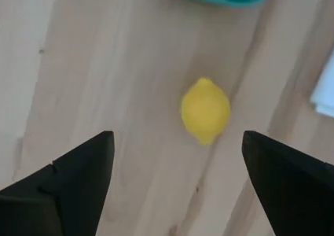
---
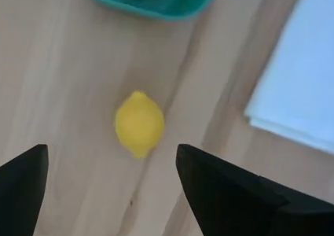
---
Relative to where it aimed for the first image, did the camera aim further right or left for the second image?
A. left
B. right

B

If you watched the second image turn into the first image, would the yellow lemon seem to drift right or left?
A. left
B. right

B

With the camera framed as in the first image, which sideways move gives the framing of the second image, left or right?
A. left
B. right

B

